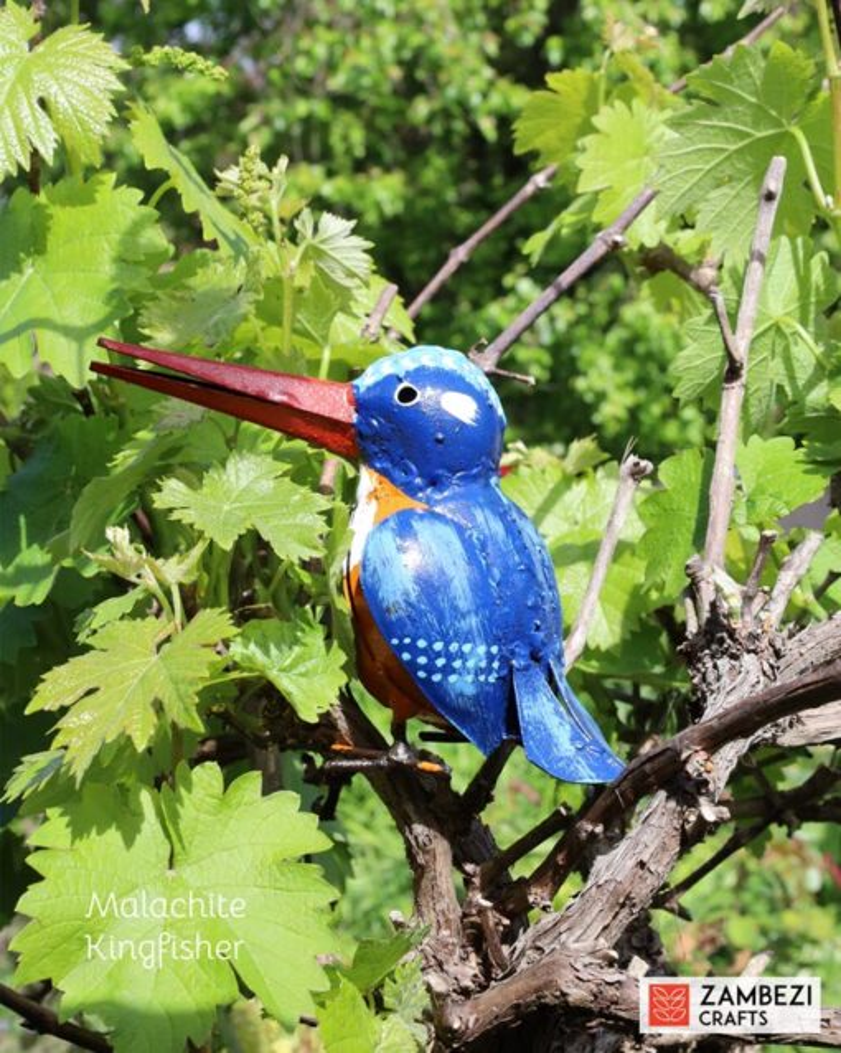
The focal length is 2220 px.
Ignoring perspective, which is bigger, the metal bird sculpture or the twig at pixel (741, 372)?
the metal bird sculpture
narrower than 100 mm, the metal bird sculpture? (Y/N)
Y
